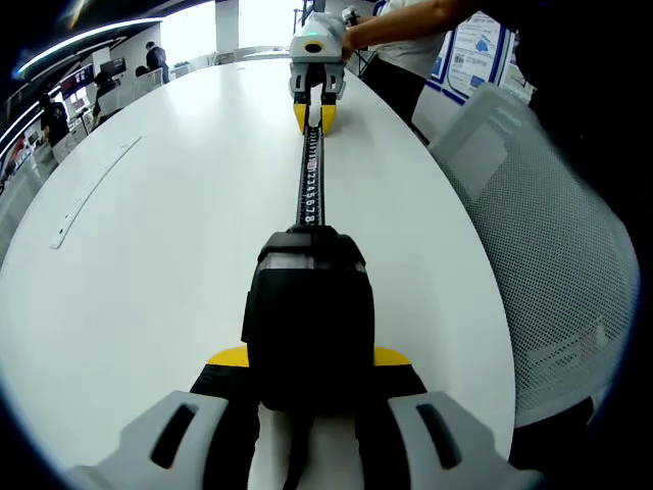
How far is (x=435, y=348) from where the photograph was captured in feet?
0.436

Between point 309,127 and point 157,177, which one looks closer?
point 157,177

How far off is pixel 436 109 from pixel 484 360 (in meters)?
2.658

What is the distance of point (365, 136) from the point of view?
0.311 metres

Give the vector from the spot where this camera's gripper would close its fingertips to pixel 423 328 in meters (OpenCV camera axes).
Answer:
(0.078, 0.002, 0.027)

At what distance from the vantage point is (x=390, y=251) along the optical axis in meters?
0.180

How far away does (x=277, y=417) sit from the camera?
100 mm

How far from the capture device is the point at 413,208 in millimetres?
217

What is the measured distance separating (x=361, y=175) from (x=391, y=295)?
14.9 centimetres

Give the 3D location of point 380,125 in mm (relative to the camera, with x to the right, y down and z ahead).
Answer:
(120, -239, 354)

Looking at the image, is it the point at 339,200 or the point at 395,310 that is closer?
the point at 395,310

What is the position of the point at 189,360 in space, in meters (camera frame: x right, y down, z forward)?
(-0.087, 0.075, 0.112)

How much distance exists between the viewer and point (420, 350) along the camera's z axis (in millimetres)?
132

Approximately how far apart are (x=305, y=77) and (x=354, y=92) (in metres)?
0.350

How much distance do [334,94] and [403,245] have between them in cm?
24.3

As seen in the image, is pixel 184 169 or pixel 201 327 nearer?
pixel 201 327

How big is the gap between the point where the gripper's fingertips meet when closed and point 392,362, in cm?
4.6

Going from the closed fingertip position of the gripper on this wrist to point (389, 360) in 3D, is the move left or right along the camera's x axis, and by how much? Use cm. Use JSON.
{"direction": "right", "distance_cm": 2.8}

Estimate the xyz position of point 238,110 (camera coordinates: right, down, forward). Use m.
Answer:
(-0.163, -0.284, 0.353)

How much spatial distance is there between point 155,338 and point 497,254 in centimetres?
39.9

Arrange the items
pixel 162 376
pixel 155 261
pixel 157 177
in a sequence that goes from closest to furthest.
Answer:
pixel 162 376 → pixel 155 261 → pixel 157 177

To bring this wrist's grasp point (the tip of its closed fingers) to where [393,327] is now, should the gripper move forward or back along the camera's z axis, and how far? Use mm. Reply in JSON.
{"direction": "forward", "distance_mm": 26}

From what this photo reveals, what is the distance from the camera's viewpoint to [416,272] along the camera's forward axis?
0.170 meters

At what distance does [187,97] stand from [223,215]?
631mm

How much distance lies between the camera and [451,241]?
0.196m

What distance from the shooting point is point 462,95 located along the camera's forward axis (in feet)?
4.276

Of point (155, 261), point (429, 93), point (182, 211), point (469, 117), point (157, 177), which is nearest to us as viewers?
point (155, 261)
